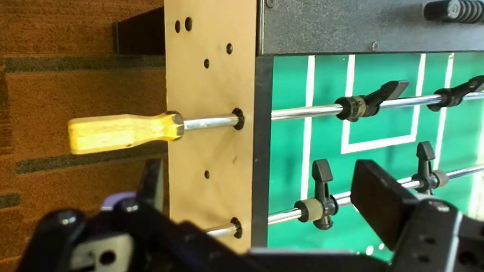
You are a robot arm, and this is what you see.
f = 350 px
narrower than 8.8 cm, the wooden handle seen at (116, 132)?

yep

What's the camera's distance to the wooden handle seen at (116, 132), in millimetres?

368 mm

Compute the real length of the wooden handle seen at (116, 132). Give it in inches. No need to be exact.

5 in

